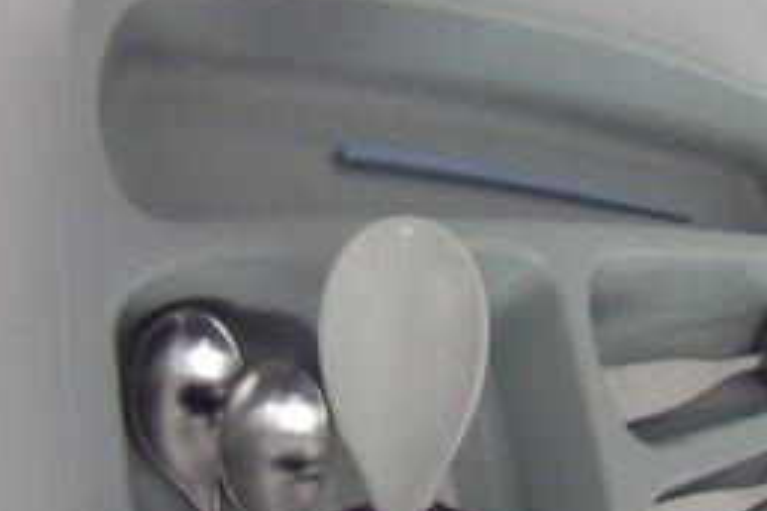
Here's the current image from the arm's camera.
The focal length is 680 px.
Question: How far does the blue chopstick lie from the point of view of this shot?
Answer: About 20.3 centimetres.

